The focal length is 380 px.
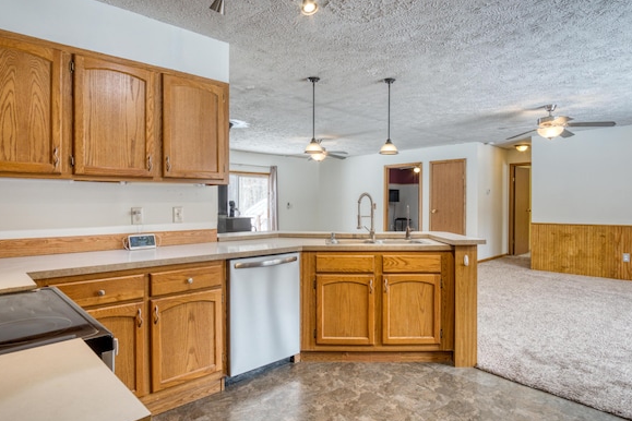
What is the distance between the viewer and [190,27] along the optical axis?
2.67 meters

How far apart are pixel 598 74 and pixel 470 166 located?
3708 mm

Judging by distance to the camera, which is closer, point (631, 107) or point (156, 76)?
point (156, 76)

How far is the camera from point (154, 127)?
2462 millimetres

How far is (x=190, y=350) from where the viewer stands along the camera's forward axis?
230 centimetres

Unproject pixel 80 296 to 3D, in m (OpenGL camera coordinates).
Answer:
(-1.14, -0.42, -1.88)

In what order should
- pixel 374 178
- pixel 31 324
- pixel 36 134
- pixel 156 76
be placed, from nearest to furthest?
1. pixel 31 324
2. pixel 36 134
3. pixel 156 76
4. pixel 374 178

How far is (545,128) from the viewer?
14.1ft

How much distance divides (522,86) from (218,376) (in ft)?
12.5

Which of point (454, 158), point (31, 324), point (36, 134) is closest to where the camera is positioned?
point (31, 324)

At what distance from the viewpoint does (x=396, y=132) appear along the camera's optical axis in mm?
6330

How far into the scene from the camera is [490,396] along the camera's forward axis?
238 centimetres

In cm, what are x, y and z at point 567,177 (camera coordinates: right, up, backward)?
(418, 56, -624)

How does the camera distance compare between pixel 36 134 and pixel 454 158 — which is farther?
pixel 454 158

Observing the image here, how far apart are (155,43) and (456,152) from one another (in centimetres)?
611

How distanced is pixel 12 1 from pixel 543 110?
17.2ft

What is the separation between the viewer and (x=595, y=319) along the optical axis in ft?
12.6

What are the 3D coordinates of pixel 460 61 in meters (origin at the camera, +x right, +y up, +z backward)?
(1.22, 1.26, -3.17)

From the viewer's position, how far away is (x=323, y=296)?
9.47 feet

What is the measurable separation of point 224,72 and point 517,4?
6.68ft

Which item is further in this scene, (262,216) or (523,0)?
(262,216)

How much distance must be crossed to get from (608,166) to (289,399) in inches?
241

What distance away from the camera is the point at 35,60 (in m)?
2.05
